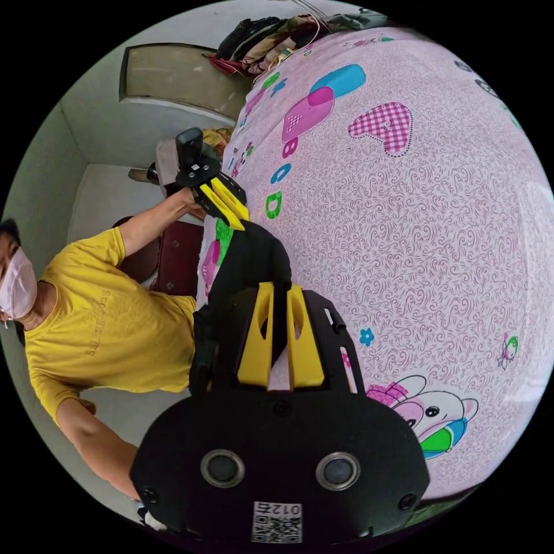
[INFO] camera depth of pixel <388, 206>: 118 millimetres
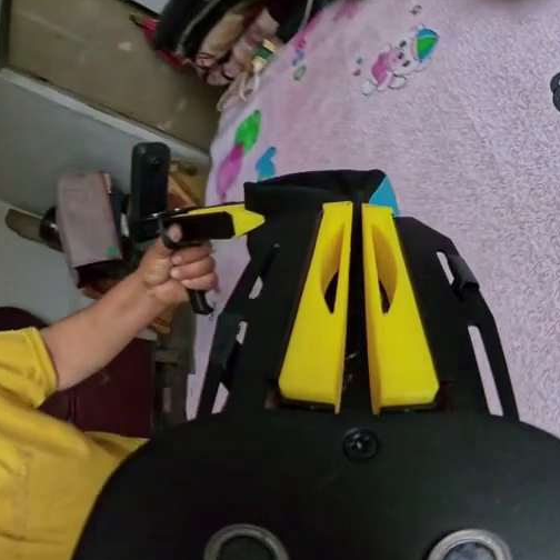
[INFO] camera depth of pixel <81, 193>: 2243 millimetres
